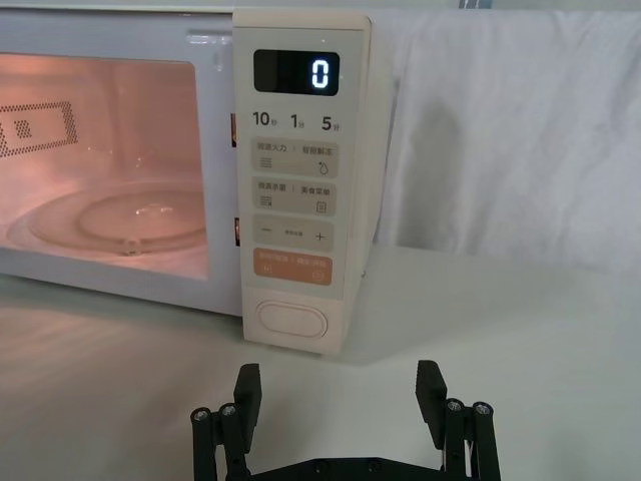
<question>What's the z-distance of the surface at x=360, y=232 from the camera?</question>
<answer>304 millimetres</answer>
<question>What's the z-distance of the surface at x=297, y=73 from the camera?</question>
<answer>234 millimetres</answer>
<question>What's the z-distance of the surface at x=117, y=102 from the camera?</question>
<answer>571 millimetres</answer>
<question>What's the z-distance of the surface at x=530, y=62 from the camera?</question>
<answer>503 millimetres</answer>
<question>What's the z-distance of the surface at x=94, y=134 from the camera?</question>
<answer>553 millimetres</answer>
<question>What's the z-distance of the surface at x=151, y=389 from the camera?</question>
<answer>288 millimetres</answer>
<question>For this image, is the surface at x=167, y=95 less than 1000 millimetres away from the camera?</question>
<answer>yes</answer>
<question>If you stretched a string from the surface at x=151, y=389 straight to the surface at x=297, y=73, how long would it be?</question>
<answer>242 millimetres</answer>
